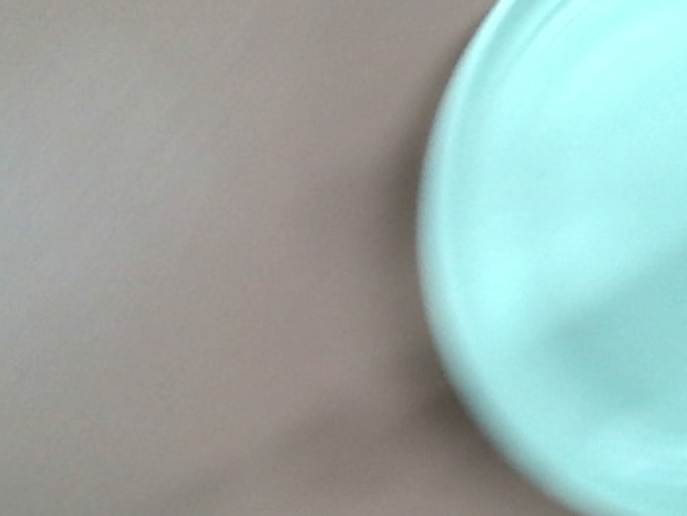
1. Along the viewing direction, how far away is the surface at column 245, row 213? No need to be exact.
In this image, the depth of the surface at column 245, row 213 is roughly 235 millimeters.
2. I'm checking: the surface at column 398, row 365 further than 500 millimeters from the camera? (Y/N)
N
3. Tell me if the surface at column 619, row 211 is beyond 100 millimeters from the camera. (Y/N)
Y
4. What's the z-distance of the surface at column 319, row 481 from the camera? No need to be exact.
Along the camera's viewing axis, the surface at column 319, row 481 is 246 millimeters out.
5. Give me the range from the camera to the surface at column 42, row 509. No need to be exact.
The camera is separated from the surface at column 42, row 509 by 248 millimeters.
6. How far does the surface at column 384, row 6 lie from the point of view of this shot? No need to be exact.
The range from the camera to the surface at column 384, row 6 is 227 millimeters.
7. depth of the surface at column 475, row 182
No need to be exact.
The surface at column 475, row 182 sits 216 millimeters from the camera.
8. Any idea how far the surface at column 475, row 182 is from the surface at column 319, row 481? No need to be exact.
Measured in 3D, the distance from the surface at column 475, row 182 to the surface at column 319, row 481 is 108 millimeters.
